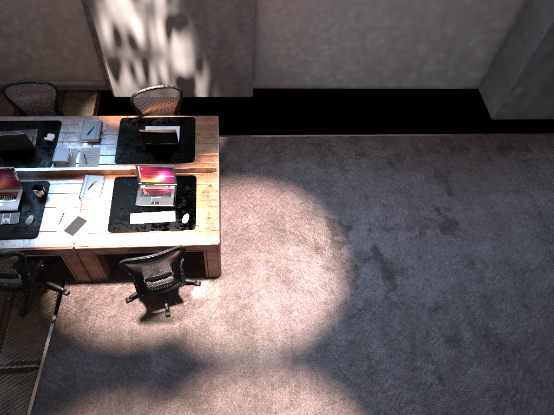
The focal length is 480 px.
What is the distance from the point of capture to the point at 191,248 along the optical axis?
15.5 feet

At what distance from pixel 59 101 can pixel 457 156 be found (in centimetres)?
550

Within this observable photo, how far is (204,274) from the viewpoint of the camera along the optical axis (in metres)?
5.28

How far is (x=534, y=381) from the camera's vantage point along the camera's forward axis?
487 cm

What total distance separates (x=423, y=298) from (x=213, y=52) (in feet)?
12.8

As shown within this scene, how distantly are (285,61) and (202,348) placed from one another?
401 centimetres

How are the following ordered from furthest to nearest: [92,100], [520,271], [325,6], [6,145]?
[92,100] → [325,6] → [520,271] → [6,145]

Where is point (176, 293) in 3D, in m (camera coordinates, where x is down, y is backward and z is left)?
(0.92, -5.13, 1.07)

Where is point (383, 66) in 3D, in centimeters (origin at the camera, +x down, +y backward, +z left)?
(-202, -686, -153)

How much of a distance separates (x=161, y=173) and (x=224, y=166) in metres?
1.38

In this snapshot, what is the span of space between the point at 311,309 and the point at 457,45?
4.25 metres

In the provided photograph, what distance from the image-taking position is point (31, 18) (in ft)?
19.2

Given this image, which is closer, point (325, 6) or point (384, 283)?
point (384, 283)

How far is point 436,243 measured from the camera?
571 centimetres

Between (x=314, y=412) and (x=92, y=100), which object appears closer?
(x=314, y=412)

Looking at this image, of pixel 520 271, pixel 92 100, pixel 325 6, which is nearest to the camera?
pixel 520 271

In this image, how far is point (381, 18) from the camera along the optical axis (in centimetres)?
620

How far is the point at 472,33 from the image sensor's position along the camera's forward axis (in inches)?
256

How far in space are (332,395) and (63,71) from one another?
5.38 meters

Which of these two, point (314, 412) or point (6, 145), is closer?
point (314, 412)

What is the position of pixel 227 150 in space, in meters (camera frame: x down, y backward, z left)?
(-0.75, -6.31, 0.65)

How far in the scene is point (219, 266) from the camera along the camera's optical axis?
16.6 ft

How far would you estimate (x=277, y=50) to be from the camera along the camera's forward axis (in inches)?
256
